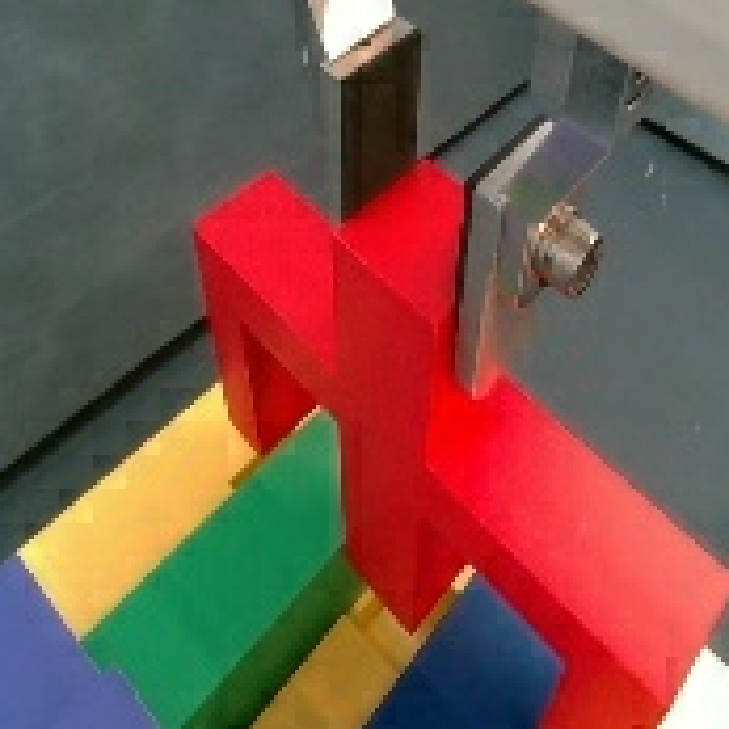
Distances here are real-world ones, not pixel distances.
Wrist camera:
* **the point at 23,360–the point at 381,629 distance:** 0.203 metres
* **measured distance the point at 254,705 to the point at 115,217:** 0.225 metres
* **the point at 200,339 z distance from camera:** 0.380 metres
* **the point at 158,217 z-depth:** 0.369 metres
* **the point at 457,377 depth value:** 0.137 metres
